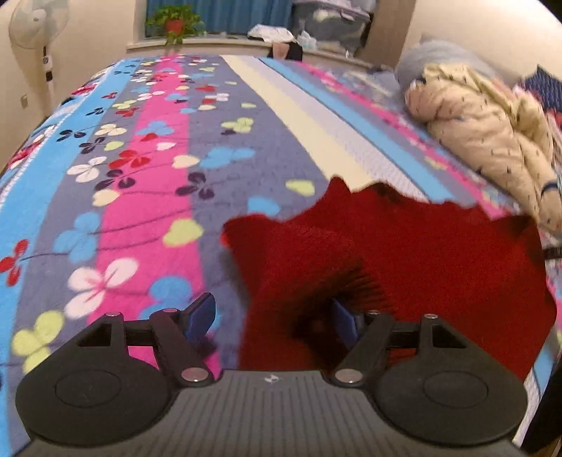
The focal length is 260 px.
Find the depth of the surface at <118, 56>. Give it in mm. About 1243 millimeters.
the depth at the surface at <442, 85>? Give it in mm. Around 654 millimeters.
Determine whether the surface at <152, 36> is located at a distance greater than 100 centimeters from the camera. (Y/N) Y.
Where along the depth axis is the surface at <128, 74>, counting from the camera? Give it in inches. That's 29.5 inches.
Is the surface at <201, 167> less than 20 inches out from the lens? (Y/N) Y.
